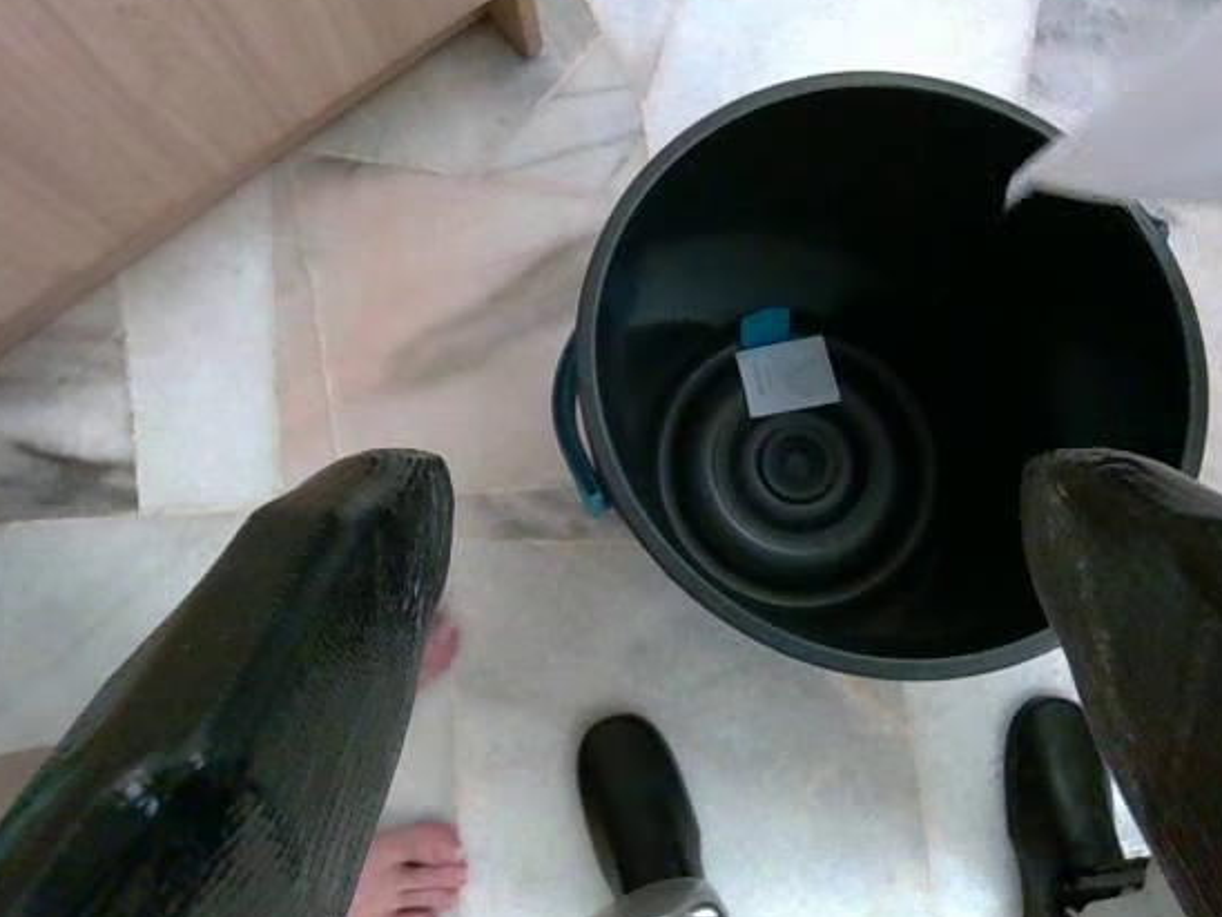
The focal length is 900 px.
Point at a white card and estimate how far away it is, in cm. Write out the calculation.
Location: (786, 378)
Opposite edges: (744, 385), (829, 368)
Apparent size = √((829 − 744)² + (385 − 368)²) = 87 px
Actual size ≈ 6.7 cm
Depth = focal length × actual size ÷ apparent size = 900 × 6.7 ÷ 87 = 69.3 cm
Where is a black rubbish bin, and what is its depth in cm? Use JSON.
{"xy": [846, 529], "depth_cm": 66.2}
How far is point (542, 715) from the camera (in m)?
0.642
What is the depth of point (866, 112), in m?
0.461
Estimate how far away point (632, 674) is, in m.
0.650
